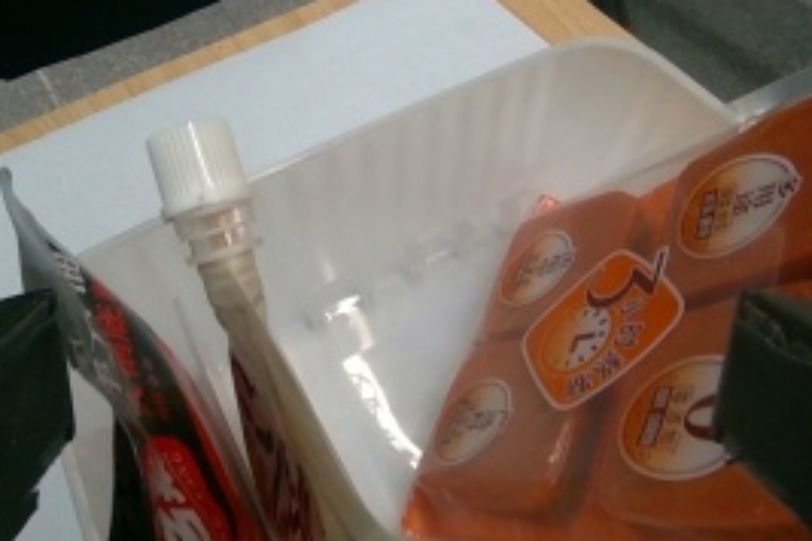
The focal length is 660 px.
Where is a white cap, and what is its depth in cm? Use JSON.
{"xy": [196, 165], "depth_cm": 12.7}
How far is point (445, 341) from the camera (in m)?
0.283
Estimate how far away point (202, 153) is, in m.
0.127
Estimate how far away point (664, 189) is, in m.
0.217
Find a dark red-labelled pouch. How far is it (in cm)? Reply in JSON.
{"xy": [150, 490], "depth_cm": 12.6}
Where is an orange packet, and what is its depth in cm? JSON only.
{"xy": [667, 351], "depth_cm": 17.5}
